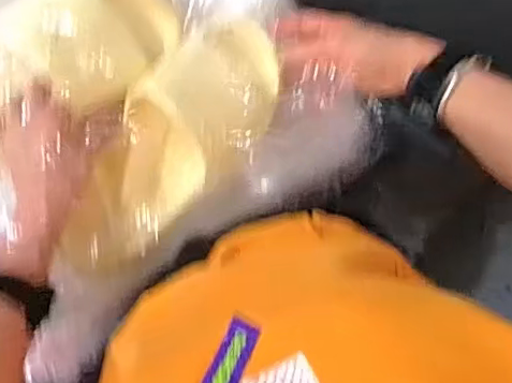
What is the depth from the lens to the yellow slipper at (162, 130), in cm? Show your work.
Edge pixels: (58, 251), (275, 50)
Real size across the view ~ 25.6 cm
Size in pixels = sqrt((275 - 58)**2 + (251 - 50)**2) = 296 px
Focal length ~ 630 px
Depth = focal length * real size / size in pixels = 630 * 25.6 / 296 = 54.5 cm
